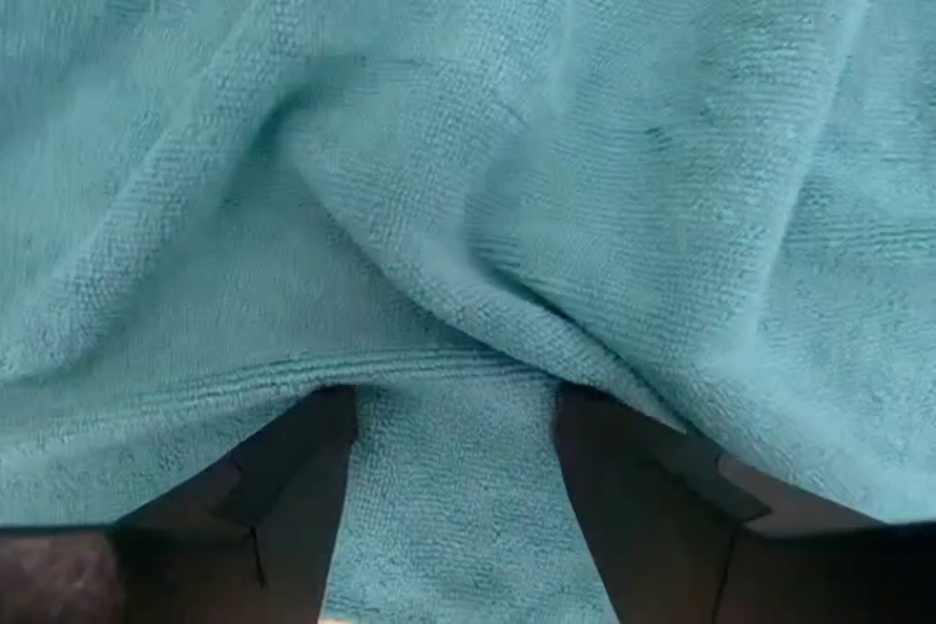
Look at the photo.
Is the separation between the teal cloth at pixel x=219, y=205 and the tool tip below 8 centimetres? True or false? True.
